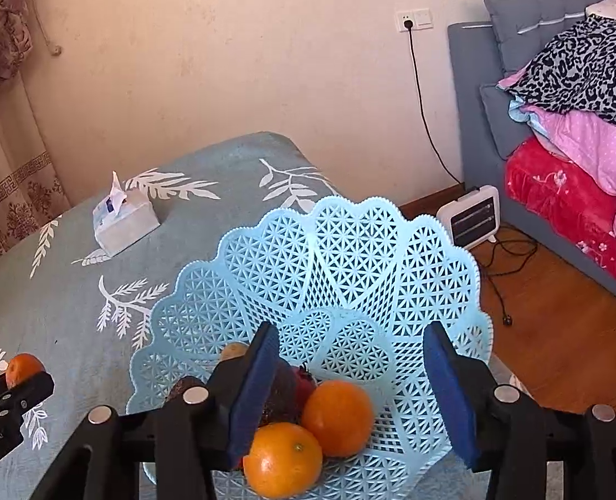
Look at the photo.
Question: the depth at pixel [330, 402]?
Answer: approx. 155 mm

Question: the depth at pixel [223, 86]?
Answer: approx. 1103 mm

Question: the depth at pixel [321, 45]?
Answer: approx. 1113 mm

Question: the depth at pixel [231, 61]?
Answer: approx. 1067 mm

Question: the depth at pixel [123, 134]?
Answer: approx. 1079 mm

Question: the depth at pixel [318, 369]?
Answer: approx. 208 mm

